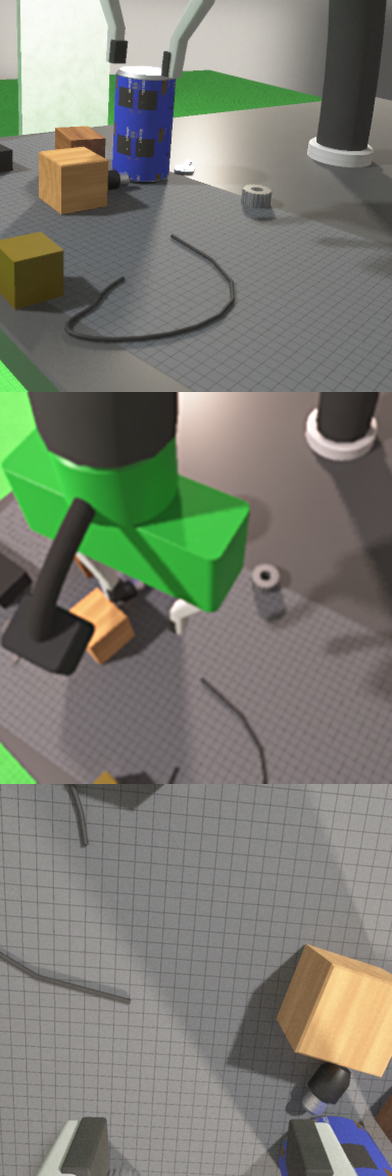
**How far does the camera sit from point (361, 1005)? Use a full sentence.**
In this image, the depth of point (361, 1005) is roughly 213 millimeters.

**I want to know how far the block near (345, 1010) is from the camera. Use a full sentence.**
The depth of the block near (345, 1010) is 214 millimeters.

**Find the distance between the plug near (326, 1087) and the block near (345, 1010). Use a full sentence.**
Taking depth into account, the plug near (326, 1087) and the block near (345, 1010) are 68 millimeters apart.

